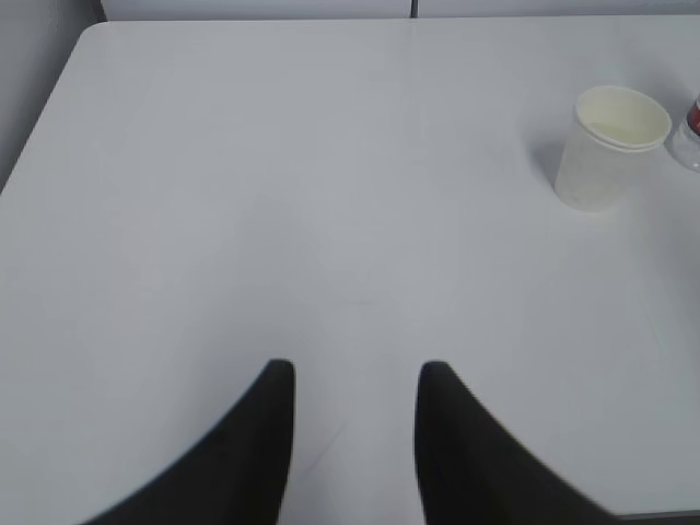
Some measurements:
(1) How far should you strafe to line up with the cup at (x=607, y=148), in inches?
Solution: right by 7.3
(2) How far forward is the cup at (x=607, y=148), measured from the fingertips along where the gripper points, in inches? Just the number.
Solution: 11.9
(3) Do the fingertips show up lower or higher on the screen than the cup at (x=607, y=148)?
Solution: lower
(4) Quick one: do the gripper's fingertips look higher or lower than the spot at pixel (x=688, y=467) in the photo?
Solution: higher
